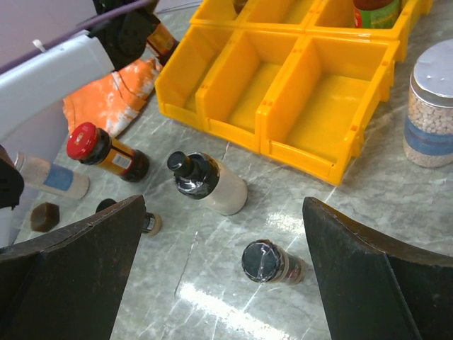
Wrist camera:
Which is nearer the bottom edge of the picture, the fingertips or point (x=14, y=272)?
point (x=14, y=272)
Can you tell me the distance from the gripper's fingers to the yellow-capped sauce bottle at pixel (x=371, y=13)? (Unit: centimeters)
33.9 centimeters
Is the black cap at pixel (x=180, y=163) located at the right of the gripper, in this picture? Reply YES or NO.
NO
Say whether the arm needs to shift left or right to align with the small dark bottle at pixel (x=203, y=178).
left
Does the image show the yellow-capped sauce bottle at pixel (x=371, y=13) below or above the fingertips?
above
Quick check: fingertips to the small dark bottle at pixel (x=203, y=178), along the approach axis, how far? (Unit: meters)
0.125 meters
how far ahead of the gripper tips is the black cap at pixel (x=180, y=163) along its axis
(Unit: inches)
5.0 inches
